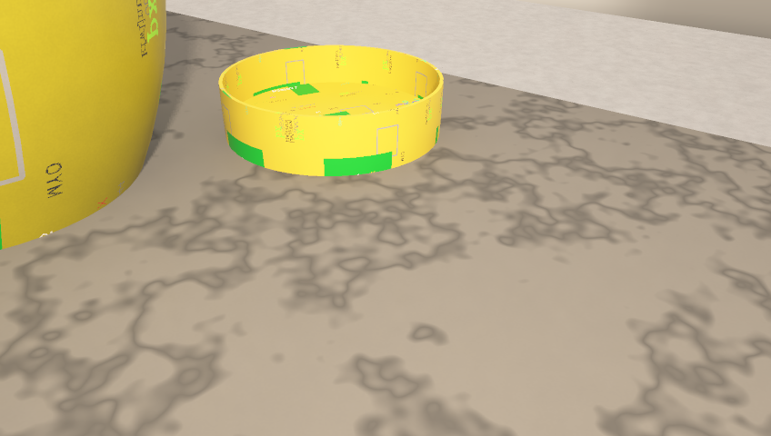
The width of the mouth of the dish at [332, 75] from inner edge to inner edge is 0.097 meters.
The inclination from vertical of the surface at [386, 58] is 0 degrees.
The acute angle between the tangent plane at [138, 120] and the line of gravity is 16 degrees.
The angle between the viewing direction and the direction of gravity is 60 degrees.
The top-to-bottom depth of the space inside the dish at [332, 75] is 0.019 meters.
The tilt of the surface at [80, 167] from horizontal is 71 degrees.
